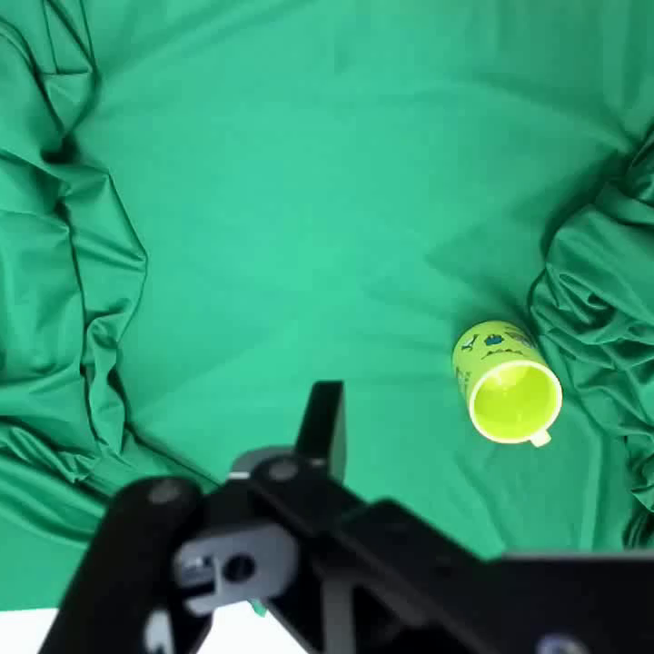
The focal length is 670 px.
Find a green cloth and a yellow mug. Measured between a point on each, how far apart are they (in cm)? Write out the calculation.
Green cloth: pixel (183, 205), depth ≈ 59.3 cm
Yellow mug: pixel (510, 387), depth ≈ 66.1 cm
Difference in the image plane ≈ 34.5 cm
Depth difference = 66.1 − 59.3 = 6.8 cm
Straight-line distance = √(difference in the image plane² + depth difference²) = √(34.5² + 6.8²) = 35.2 cm
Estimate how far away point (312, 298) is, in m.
0.641
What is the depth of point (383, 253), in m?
0.632
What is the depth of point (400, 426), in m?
0.712
